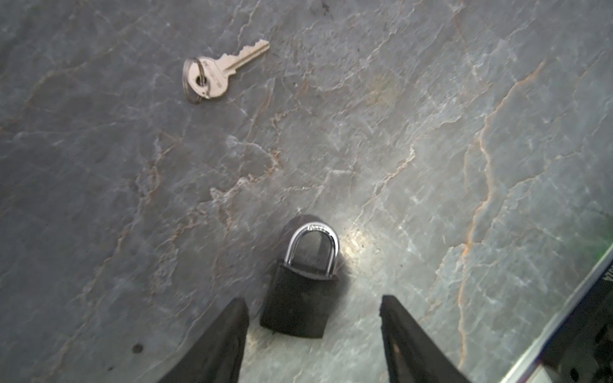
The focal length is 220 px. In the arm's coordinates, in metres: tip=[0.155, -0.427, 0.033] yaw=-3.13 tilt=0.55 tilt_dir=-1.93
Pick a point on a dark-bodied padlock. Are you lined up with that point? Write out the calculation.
Dark-bodied padlock: pixel (298, 302)
Going straight down, the gripper lands at: (304, 304)
Error right in the image ≈ -0.002 m
Error up in the image ≈ 0.001 m
Image right, in the arm's axes = (cos(yaw), sin(yaw)) = (cos(-3.13), sin(-3.13)) = (-1.000, -0.012)
Image up, in the arm's axes = (-sin(yaw), cos(yaw)) = (0.012, -1.000)
Move = error right × image right + error up × image up = -0.002 × (-1.000, -0.012) + 0.001 × (0.012, -1.000) = (0.002, -0.001) m
New position = tip + move = (0.155, -0.427) + (0.002, -0.001) = (0.157, -0.428) m
Distance to move = √(0.002² + (-0.001)²) = 0.002 m
Lined up (within 0.02 m)? 0.002 < 0.02, so yes
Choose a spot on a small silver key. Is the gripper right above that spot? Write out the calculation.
Small silver key: pixel (207, 72)
Going straight down, the gripper lands at: (304, 304)
Error right in the image ≈ -0.045 m
Error up in the image ≈ 0.103 m
Image right, in the arm's axes = (cos(yaw), sin(yaw)) = (cos(-3.13), sin(-3.13)) = (-1.000, -0.012)
Image up, in the arm's axes = (-sin(yaw), cos(yaw)) = (0.012, -1.000)
Move = error right × image right + error up × image up = -0.045 × (-1.000, -0.012) + 0.103 × (0.012, -1.000) = (0.046, -0.102) m
New position = tip + move = (0.155, -0.427) + (0.046, -0.102) = (0.201, -0.529) m
Distance to move = √(0.046² + (-0.102)²) = 0.112 m
Lined up (within 0.02 m)? 0.112 ≥ 0.02, so no
